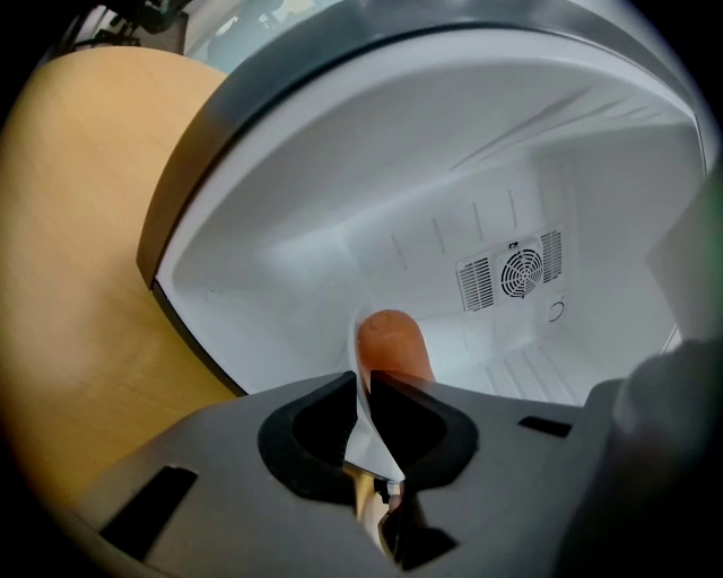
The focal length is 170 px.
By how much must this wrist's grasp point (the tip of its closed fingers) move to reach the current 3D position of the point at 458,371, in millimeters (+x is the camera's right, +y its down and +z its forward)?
(191, 122, 196)

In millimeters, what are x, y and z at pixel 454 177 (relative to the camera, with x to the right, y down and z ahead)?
(117, -139, 177)

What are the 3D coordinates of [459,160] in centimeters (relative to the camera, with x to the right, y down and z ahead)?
(11.9, -15.6, 16.3)

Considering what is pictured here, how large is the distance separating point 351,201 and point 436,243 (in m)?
0.127

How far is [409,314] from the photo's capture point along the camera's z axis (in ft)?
0.919

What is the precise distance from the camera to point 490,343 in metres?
0.279

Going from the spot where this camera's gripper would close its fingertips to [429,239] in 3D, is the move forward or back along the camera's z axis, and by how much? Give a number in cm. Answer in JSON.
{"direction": "forward", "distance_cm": 11.2}

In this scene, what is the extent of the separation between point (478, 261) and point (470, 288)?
4.5 centimetres

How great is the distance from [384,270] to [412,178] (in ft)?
0.426

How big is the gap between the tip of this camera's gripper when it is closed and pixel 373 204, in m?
0.186

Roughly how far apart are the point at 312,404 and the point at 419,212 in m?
0.230

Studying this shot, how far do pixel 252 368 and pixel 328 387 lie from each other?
0.143ft

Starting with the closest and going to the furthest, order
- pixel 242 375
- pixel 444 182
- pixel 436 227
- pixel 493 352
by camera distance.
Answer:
1. pixel 242 375
2. pixel 444 182
3. pixel 436 227
4. pixel 493 352

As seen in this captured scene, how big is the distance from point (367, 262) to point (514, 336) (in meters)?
0.322

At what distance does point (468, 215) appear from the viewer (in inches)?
7.78

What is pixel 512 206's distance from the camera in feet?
0.584

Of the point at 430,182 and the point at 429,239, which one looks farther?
the point at 429,239

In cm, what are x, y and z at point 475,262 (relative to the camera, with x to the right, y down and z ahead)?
(16.7, -3.8, 22.5)

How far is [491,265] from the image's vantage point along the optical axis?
221 millimetres

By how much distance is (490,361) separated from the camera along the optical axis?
28.3 cm

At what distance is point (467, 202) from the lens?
191mm

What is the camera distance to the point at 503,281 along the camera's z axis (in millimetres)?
225

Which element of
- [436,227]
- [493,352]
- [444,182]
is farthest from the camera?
[493,352]

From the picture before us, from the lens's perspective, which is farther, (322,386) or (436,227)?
(436,227)

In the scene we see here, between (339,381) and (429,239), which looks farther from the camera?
(429,239)

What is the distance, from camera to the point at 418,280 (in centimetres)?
25.1

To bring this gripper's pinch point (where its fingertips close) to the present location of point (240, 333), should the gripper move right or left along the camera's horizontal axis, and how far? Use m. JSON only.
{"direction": "left", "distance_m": 0.073}
